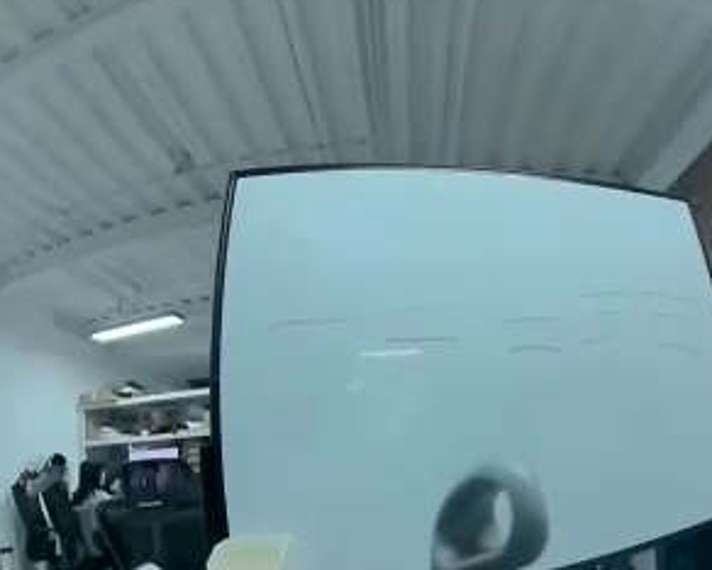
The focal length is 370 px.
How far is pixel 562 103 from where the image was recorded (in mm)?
1878

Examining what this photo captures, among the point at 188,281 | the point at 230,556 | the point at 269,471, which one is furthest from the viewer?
the point at 188,281

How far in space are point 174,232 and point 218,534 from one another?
9.084 feet

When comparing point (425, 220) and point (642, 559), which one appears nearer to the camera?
point (425, 220)

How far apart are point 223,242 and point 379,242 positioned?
1.034ft

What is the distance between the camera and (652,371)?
60.1cm

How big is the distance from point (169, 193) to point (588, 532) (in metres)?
3.04

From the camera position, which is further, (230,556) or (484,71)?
(484,71)

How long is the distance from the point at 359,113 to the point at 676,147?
1.82 meters

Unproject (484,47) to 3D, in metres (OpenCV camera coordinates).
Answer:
(0.532, -1.194, 1.673)

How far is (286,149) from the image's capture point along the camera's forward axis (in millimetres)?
2406

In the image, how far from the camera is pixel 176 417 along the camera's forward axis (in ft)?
12.45

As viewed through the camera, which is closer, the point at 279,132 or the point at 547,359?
the point at 547,359

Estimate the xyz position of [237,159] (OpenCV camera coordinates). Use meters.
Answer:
(-0.760, -0.799, 2.470)

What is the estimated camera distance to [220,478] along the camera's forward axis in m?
0.60

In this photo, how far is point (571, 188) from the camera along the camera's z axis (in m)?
0.81

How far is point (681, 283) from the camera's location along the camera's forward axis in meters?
0.69

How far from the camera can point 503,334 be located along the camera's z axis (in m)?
0.66

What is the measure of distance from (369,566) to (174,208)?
2908 millimetres

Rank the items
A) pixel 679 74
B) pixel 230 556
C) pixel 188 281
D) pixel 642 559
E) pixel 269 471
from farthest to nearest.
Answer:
pixel 188 281
pixel 679 74
pixel 642 559
pixel 269 471
pixel 230 556

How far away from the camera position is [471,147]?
7.580 feet

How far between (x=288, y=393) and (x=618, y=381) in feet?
2.15

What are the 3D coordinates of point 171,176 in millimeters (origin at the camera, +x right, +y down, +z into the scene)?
(-1230, -742, 2547)
